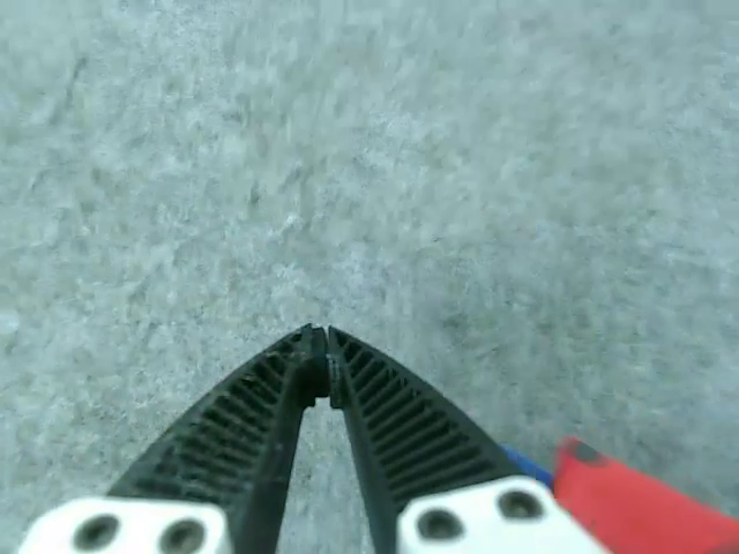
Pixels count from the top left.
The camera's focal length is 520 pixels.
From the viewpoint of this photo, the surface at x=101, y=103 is 23 centimetres away.
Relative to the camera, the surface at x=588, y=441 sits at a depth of 22 centimetres.
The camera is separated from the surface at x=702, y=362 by 24 centimetres.
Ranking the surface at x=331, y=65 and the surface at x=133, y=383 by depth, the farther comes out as the surface at x=331, y=65.
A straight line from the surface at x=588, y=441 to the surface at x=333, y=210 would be 15 centimetres long.
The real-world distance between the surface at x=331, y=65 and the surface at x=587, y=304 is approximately 16 centimetres.
